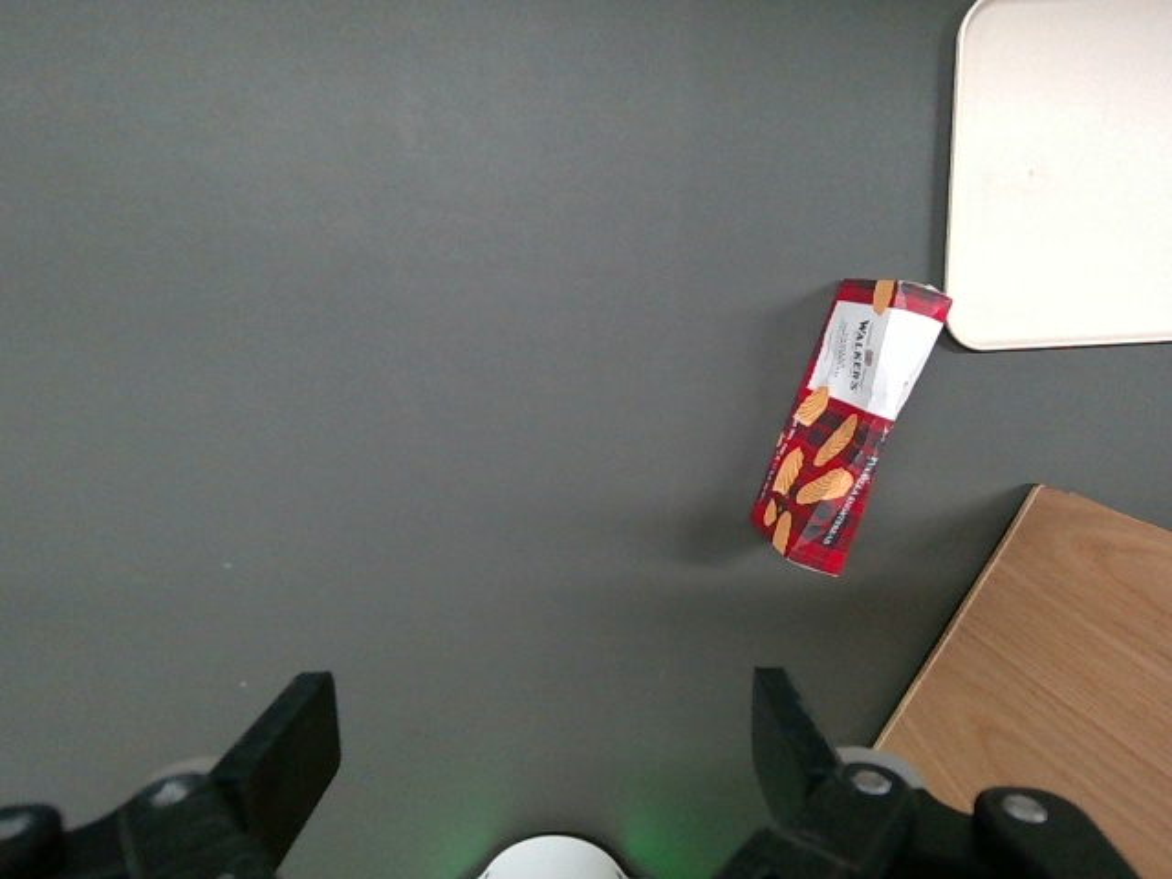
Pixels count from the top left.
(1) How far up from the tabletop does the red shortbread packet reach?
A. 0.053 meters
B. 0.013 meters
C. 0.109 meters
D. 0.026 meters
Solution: C. 0.109 meters
